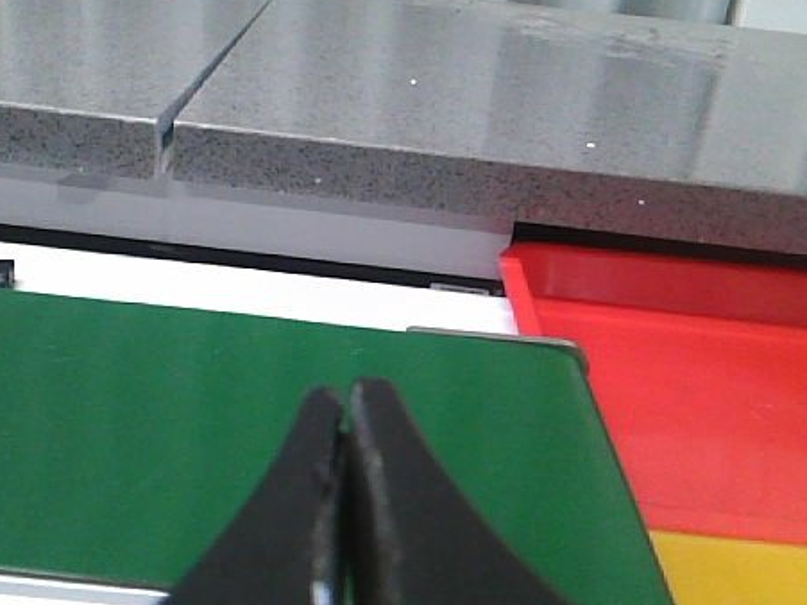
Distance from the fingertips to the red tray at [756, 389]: 443 millimetres.
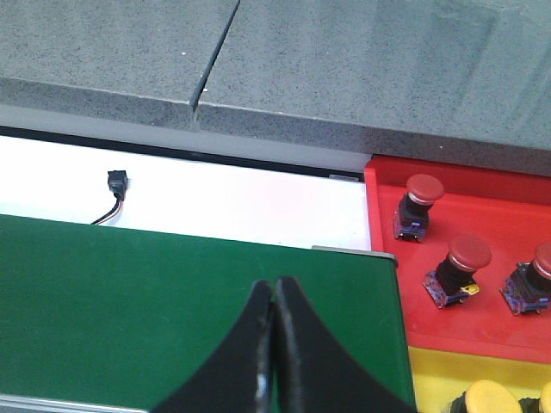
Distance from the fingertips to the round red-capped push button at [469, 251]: 321 millimetres.
